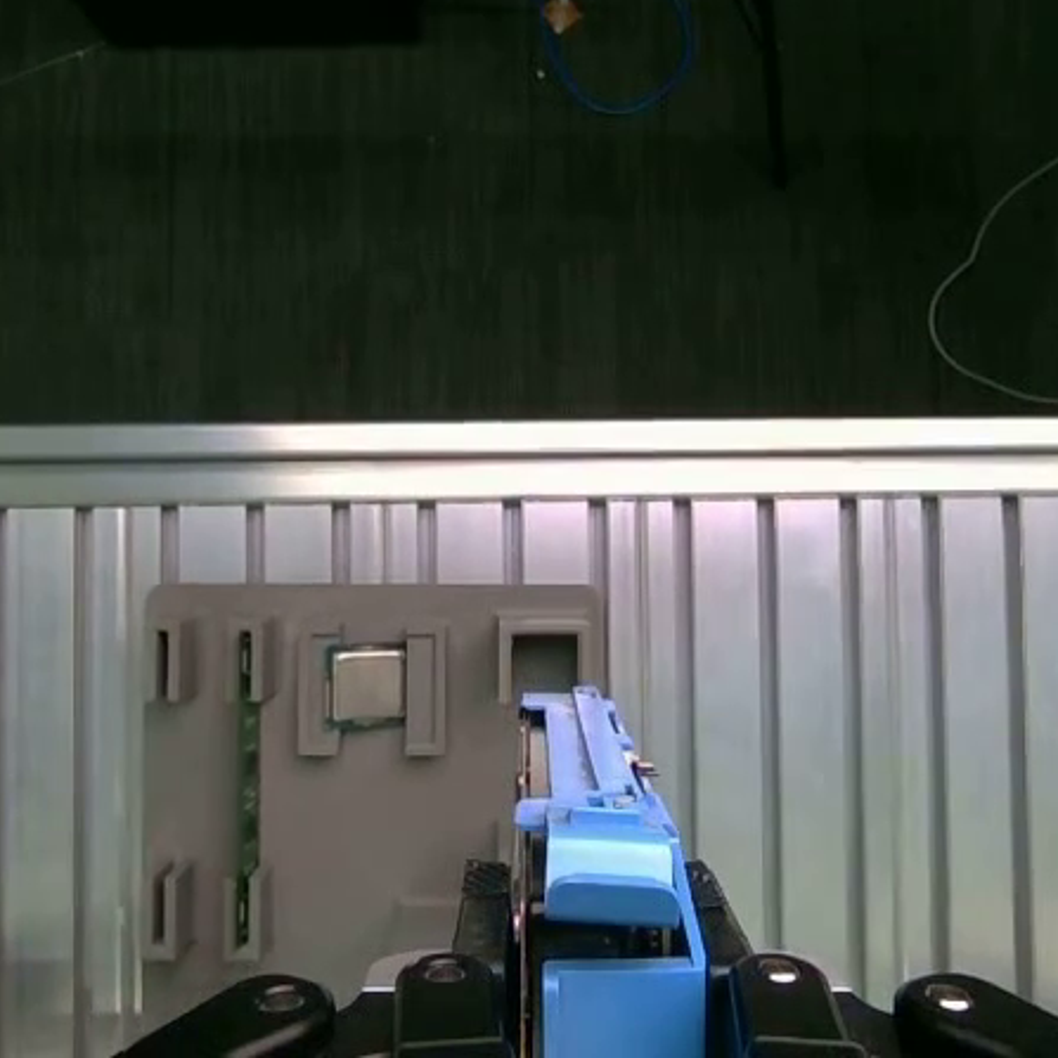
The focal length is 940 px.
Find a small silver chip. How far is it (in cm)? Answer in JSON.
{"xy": [363, 673], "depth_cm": 41.4}
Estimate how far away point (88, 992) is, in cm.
42.1
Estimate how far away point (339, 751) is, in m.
0.417
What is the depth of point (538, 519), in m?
0.437
